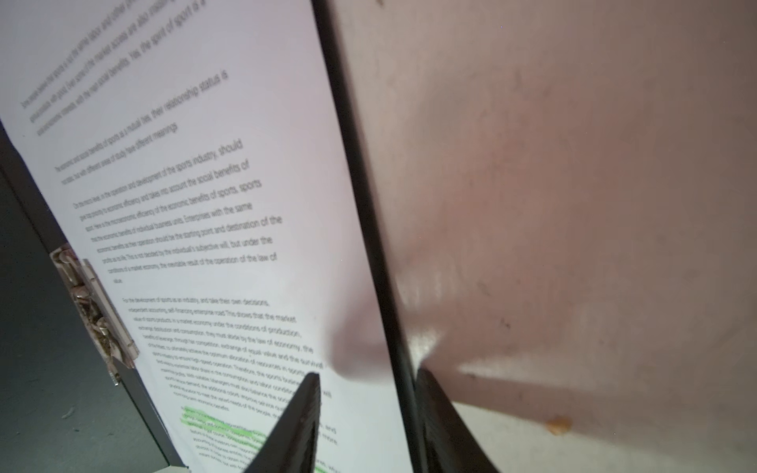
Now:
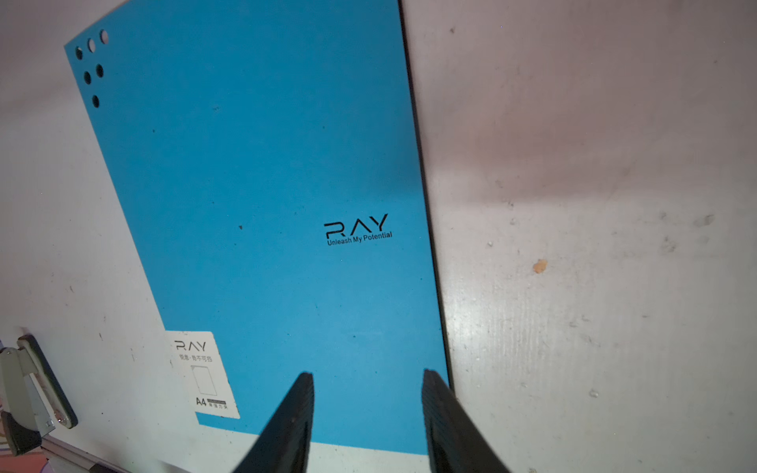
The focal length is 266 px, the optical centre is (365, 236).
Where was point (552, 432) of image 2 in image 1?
out of view
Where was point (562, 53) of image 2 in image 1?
[558, 49]
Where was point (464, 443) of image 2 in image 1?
on the gripper
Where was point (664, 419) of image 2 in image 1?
out of view
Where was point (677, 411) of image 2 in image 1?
out of view
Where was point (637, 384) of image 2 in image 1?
out of view
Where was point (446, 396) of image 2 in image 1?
on the gripper
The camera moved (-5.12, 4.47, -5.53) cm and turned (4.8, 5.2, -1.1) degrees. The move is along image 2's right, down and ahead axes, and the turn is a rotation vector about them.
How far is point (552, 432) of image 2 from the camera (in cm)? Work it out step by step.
Same point in image 1: out of view, so can't triangulate
Estimated depth ≈ 16.3 cm
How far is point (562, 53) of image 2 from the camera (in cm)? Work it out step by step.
Same point in image 1: (558, 49)
Lens distortion: small, but non-square pixels can throw off triangulation
Estimated depth ≈ 11.6 cm
